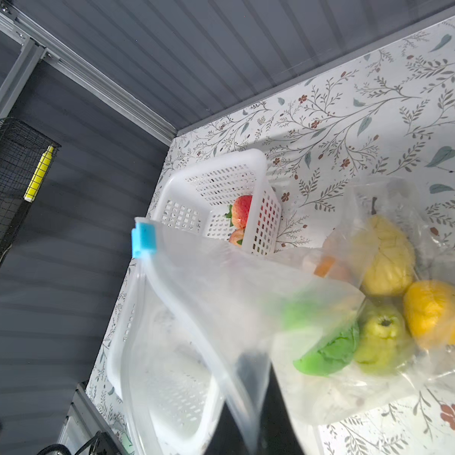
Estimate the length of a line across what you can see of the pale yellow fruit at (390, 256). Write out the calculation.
Physical span ≈ 7.4 cm
Opposite edges: (386, 295), (394, 224)
Span in the image = √((394 − 386)² + (295 − 224)²) = 71 px
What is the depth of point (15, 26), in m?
0.577
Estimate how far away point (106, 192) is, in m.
0.734
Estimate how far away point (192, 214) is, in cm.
52.7
